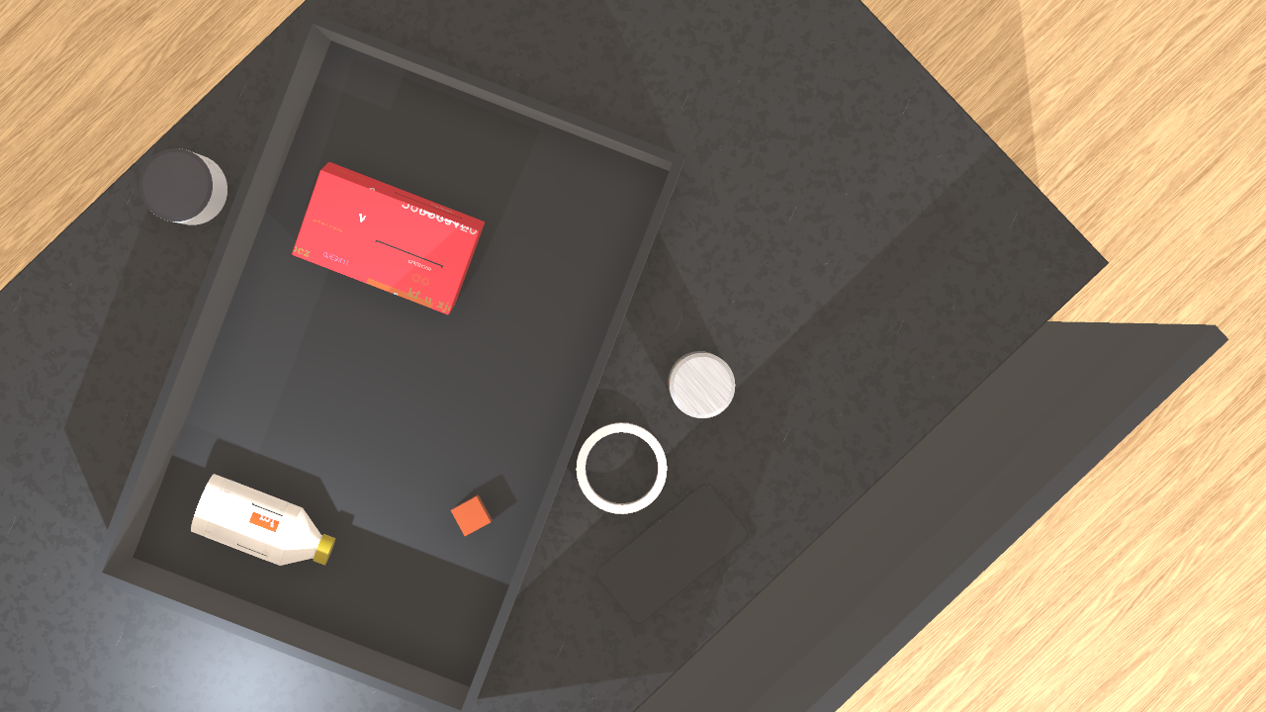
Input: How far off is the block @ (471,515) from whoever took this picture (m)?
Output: 2.84 meters
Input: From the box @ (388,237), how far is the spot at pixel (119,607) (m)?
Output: 0.49 meters
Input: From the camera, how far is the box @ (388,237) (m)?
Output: 2.81 meters
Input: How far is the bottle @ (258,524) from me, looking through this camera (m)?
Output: 2.81 meters
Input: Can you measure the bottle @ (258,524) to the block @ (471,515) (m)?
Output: 0.22 meters
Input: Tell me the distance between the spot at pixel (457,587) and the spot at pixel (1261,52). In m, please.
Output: 1.57 meters
